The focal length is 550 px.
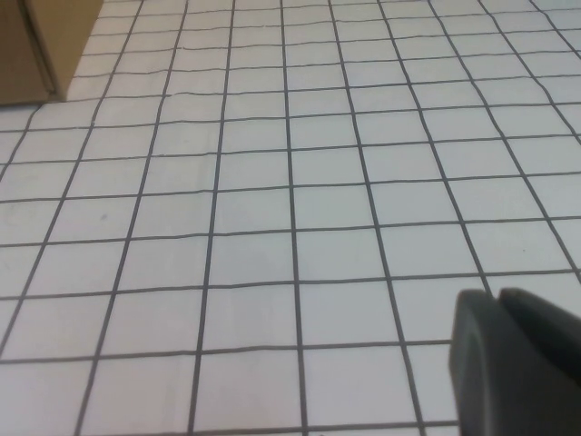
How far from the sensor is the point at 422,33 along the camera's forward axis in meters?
0.480

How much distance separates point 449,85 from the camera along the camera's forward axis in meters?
0.415

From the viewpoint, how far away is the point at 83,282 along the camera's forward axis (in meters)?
0.290

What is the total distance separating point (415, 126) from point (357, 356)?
190 millimetres

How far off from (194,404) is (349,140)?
20.8cm

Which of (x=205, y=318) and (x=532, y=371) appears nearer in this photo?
(x=532, y=371)

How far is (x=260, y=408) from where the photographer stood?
235 millimetres

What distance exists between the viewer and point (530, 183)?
1.088 feet

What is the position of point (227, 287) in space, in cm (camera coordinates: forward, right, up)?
(28.3, -2.9, -3.3)

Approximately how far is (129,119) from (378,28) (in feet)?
0.778

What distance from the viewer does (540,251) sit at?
29.2 cm

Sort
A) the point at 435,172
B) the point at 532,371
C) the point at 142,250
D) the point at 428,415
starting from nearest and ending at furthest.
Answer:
the point at 532,371, the point at 428,415, the point at 142,250, the point at 435,172

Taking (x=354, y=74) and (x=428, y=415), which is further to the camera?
(x=354, y=74)

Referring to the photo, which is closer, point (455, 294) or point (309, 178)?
point (455, 294)

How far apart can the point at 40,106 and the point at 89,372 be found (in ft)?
0.815

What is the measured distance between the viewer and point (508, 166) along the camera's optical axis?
34.4 centimetres

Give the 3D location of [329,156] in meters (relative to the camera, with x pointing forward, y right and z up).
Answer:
(0.360, 0.031, 0.044)

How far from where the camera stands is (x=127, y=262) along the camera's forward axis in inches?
11.81

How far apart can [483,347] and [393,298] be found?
0.185 meters

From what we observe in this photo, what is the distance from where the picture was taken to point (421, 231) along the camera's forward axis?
1.007 feet

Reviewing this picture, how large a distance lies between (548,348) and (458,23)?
0.461 meters

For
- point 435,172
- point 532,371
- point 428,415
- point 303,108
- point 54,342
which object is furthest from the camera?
point 303,108

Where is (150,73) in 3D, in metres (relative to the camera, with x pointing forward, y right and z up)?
(0.451, -0.109, 0.124)
